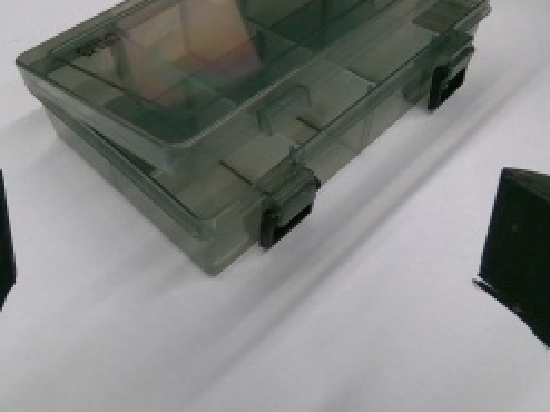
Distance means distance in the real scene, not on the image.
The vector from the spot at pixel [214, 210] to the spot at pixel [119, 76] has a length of 9.3 cm.
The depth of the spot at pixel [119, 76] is 21.8 cm.
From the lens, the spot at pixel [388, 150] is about 24.0 cm away.
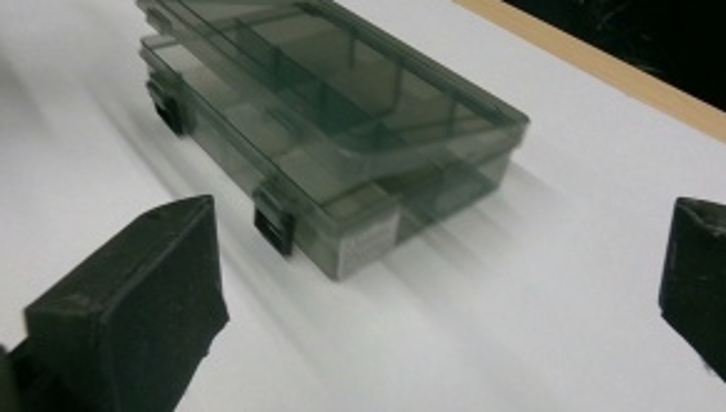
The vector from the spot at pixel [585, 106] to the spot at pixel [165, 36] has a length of 29.3 cm.
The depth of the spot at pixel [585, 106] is 39.5 cm.
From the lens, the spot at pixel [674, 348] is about 23.9 cm away.
